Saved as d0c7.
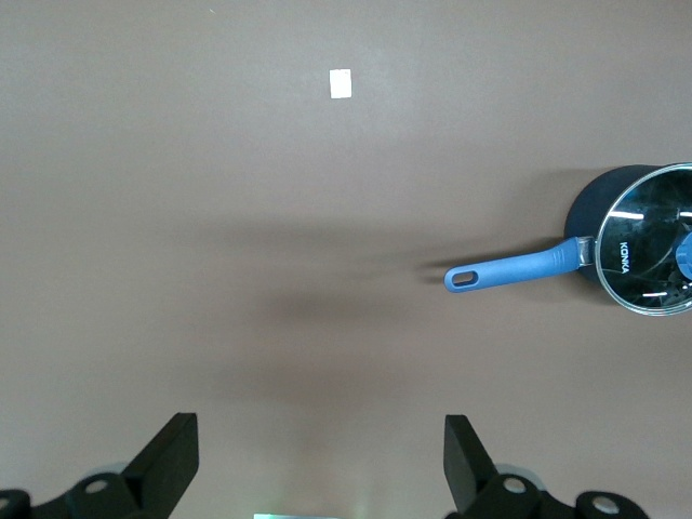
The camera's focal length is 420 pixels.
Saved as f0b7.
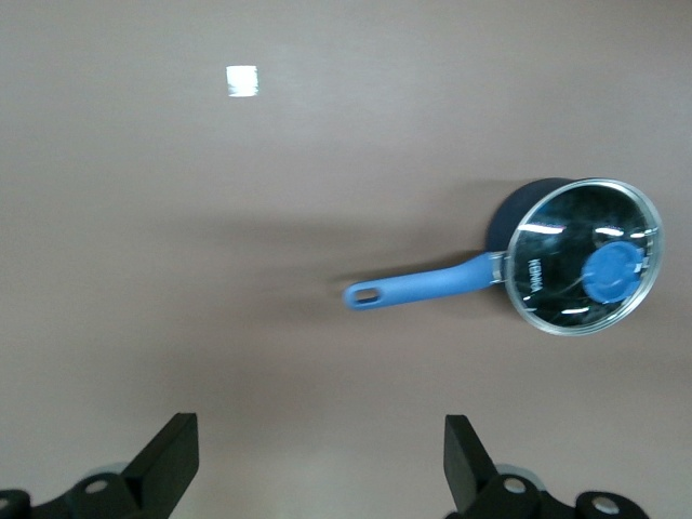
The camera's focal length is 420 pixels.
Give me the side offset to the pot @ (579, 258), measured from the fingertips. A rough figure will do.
Right 25 cm
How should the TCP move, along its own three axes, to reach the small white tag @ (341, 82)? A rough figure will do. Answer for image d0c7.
Right 0 cm, up 24 cm, forward 35 cm
